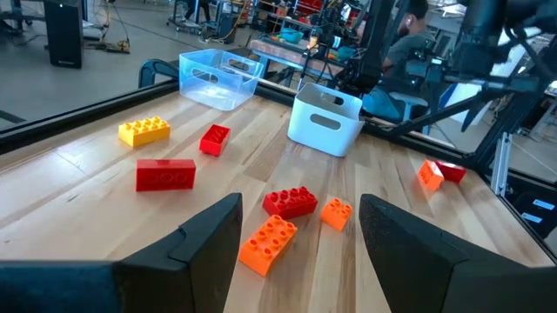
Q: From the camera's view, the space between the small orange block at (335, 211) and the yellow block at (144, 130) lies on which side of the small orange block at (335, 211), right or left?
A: Left
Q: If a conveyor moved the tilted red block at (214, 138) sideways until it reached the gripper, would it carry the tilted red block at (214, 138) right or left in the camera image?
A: Right
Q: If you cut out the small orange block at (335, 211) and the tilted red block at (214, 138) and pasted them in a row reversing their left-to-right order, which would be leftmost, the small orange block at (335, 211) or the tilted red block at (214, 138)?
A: The small orange block
